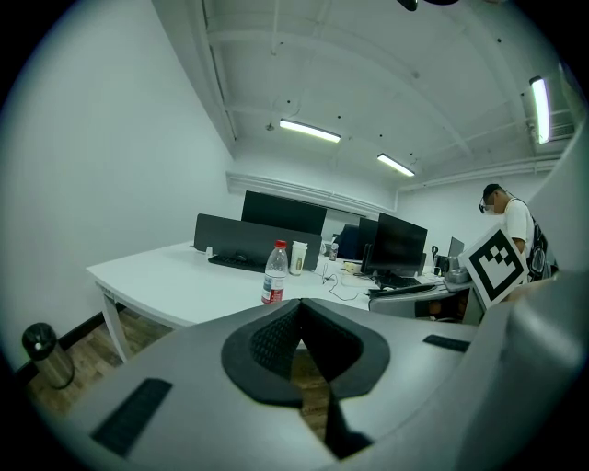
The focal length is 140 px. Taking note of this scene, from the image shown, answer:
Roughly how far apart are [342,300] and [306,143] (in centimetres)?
390.6

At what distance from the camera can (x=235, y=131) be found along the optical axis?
299.2 centimetres

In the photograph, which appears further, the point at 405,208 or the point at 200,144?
the point at 405,208

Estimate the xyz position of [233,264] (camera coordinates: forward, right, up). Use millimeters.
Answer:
(713, -346, -168)

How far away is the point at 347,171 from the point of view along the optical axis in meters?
3.79

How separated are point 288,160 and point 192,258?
3563 millimetres

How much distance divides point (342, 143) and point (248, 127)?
2.45 meters

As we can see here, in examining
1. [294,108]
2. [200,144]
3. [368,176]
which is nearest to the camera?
[200,144]

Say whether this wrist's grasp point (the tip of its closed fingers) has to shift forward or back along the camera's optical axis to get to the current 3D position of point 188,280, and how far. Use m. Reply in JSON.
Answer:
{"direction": "forward", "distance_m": 0.342}

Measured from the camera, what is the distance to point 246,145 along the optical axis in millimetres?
3315

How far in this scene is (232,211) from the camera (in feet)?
11.39

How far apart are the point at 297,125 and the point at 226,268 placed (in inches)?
104.56

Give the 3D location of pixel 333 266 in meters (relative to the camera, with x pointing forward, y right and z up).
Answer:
(1.181, 0.326, -0.285)

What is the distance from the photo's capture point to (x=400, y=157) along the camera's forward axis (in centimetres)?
292.2

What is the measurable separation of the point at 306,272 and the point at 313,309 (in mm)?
823

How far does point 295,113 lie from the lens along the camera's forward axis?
2264 millimetres

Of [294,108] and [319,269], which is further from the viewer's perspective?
[294,108]

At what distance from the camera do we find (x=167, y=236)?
1.38 m

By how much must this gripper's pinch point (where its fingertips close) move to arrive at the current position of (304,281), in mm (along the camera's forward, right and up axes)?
(626, 34, -205)

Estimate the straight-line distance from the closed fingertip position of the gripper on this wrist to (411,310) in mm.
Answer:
118

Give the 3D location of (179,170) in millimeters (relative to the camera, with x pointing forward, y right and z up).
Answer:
(1365, -1493, 807)

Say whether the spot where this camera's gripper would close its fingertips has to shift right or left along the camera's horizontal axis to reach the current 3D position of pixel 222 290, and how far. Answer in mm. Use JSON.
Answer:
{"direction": "left", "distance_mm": 284}

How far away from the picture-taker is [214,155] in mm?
2242

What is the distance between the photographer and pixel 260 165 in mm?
3400

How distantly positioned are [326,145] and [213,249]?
3760 mm

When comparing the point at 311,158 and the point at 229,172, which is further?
the point at 311,158

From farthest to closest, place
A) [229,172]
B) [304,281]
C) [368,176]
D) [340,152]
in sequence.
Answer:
[368,176] > [340,152] > [229,172] > [304,281]
